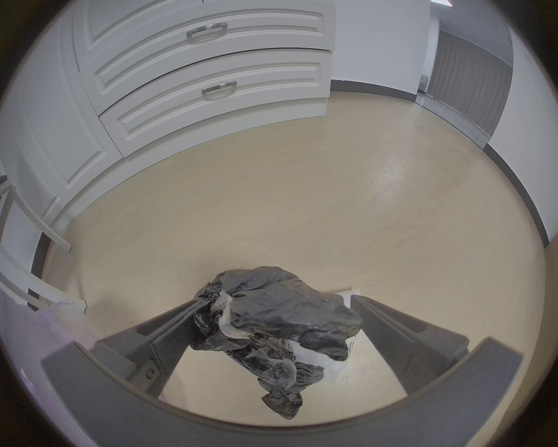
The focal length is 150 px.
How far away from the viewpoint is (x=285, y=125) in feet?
1.615

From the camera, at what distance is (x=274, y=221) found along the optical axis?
0.864 feet

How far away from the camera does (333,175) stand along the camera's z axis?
32.2cm

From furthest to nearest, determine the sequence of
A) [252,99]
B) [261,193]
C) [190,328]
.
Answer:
[252,99] > [261,193] > [190,328]

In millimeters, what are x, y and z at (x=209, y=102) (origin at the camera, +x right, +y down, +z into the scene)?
(-217, -377, 364)

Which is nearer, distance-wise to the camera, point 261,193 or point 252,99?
point 261,193

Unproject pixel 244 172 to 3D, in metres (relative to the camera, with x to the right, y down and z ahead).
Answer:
(-0.083, -0.124, 0.349)

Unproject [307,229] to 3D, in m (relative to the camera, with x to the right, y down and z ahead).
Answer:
(0.048, 0.009, 0.250)

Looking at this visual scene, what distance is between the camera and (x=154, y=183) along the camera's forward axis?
373 mm

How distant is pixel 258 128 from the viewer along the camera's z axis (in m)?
0.494

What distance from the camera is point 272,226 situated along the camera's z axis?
0.846 ft

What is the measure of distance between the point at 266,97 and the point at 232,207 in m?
0.409

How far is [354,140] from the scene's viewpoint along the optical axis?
0.414m

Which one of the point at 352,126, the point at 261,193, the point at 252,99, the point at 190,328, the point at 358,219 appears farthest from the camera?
the point at 352,126

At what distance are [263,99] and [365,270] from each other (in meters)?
0.560

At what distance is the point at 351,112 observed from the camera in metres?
0.588

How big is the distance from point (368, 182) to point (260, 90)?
435 millimetres

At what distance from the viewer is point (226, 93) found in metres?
0.362

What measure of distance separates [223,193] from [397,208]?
0.370 metres

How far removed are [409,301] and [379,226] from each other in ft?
0.445

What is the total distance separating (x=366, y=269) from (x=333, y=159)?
279mm

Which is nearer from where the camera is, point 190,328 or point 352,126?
point 190,328
